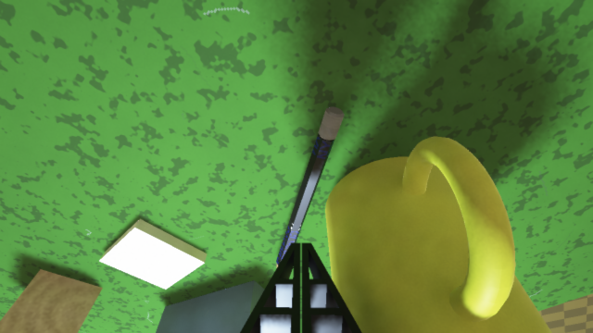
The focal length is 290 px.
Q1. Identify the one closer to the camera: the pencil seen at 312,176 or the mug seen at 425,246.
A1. the mug

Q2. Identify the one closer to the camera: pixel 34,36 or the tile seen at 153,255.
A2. pixel 34,36

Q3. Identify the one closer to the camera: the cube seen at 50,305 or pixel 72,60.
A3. pixel 72,60

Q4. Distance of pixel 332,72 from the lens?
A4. 12 cm

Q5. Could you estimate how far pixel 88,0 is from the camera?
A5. 10 cm

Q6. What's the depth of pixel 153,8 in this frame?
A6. 10 cm

